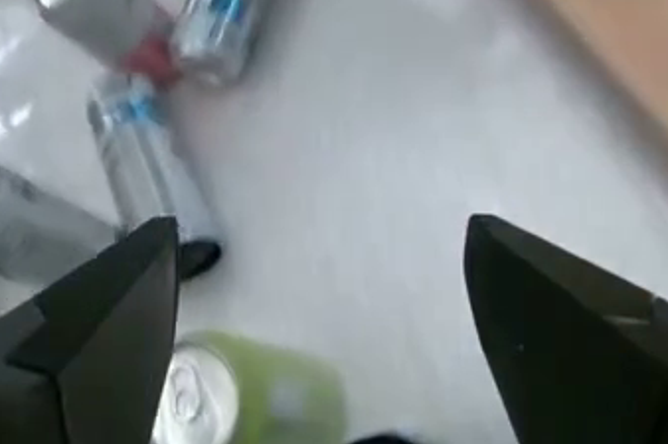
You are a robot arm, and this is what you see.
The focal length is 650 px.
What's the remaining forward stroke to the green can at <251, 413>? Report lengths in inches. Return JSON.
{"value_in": 4.9}
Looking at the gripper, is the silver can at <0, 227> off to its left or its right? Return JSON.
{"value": "left"}
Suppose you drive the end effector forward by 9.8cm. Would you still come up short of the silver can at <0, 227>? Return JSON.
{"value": true}
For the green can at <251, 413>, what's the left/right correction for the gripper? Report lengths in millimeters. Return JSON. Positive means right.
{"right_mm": -19}
